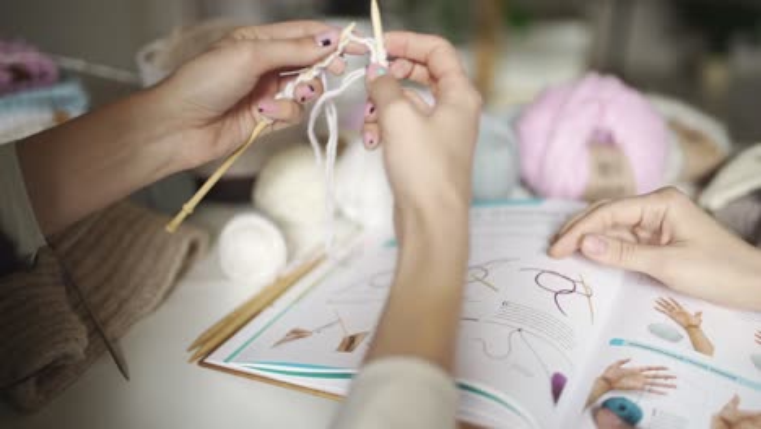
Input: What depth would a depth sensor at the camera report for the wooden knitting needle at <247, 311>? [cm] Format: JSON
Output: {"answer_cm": 82.9}
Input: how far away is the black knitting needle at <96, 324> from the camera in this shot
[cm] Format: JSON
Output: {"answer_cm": 77.5}
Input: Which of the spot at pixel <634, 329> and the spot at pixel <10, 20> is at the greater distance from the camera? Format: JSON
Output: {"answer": "spot at pixel <10, 20>"}
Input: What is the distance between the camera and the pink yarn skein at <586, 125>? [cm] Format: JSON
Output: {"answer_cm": 100.5}
